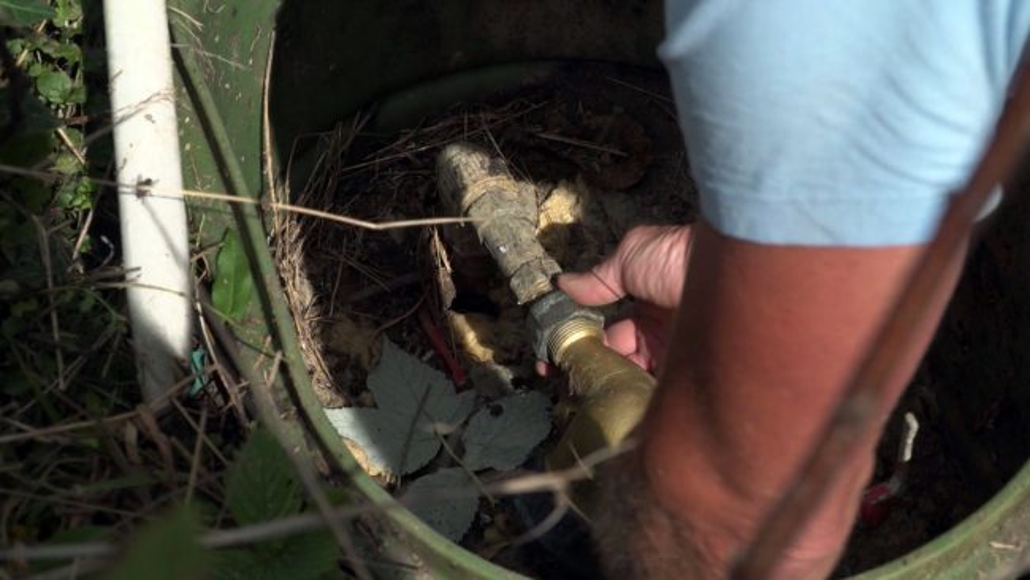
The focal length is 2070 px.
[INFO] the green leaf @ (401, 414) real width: 2.5 inches
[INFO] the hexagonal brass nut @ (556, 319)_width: 1.3 inches
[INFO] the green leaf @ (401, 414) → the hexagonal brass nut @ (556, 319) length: 4.5 inches
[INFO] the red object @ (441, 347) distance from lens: 47.2 inches
